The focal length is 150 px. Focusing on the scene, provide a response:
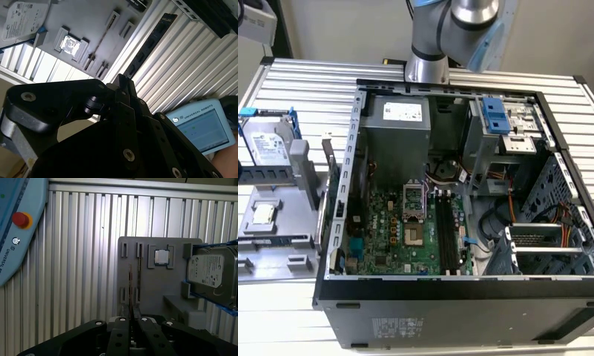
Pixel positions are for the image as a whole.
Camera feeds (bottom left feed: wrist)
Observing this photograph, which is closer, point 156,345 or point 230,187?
point 156,345

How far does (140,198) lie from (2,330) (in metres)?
0.49

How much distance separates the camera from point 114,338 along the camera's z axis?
3.48 inches

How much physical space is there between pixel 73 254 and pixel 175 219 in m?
0.27

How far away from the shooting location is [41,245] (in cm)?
36.4

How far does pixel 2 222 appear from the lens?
32.9 cm

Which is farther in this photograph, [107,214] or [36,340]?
[36,340]

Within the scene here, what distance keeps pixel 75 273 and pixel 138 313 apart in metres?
0.27

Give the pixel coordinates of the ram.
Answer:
(130, 290)

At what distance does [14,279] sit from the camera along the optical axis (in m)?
0.37

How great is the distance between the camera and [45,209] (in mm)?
357

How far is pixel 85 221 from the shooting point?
1.183 ft

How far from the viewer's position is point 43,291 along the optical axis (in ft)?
1.22

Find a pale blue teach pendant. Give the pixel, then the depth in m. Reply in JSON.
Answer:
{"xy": [14, 226], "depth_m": 0.328}

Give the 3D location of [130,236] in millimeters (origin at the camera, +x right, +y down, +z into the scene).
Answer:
(29, -76, 362)

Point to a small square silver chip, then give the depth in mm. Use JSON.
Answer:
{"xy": [162, 256], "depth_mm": 348}

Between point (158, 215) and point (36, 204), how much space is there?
279mm

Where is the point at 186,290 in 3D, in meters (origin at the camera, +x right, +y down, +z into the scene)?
(0.157, 0.054, 0.339)

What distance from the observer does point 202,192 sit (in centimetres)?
35.6

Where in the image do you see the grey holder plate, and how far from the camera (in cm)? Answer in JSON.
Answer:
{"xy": [160, 285], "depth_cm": 36.5}
